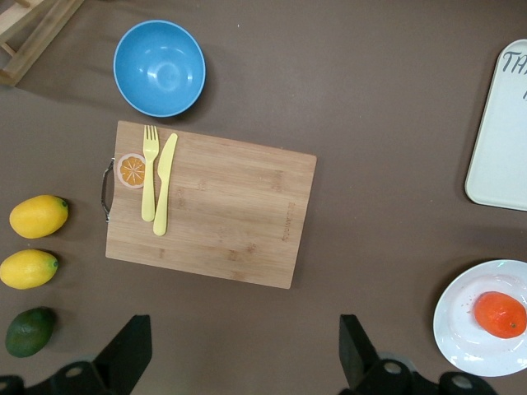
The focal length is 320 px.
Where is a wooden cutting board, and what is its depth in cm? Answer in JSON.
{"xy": [239, 195], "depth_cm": 53.5}
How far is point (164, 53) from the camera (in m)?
0.496
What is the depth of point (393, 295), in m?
0.582
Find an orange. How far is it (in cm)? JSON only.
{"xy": [500, 314], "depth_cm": 53.2}
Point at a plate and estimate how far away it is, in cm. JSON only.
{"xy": [478, 353], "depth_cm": 59.4}
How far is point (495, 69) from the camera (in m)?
0.511
